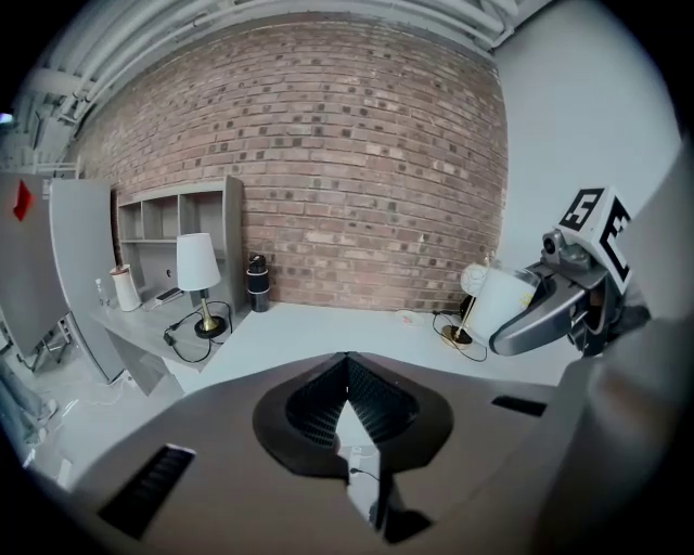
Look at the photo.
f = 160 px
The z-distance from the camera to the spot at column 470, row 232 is 72 centimeters.
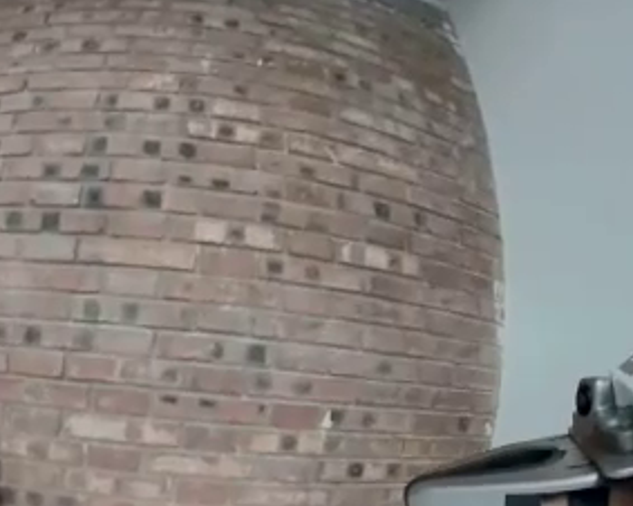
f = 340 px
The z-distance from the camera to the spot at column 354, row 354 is 73 centimeters.
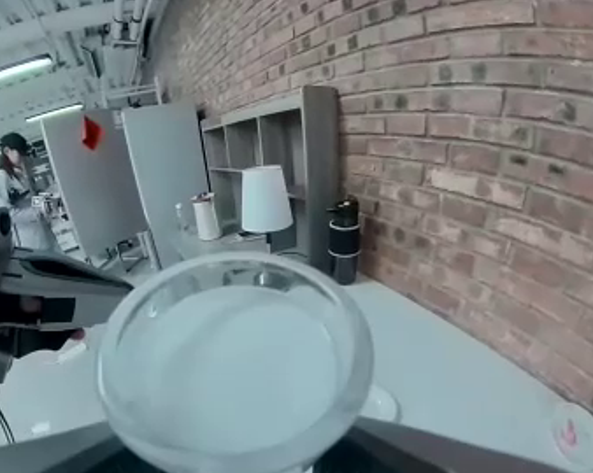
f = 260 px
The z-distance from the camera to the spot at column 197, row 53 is 154 centimeters.
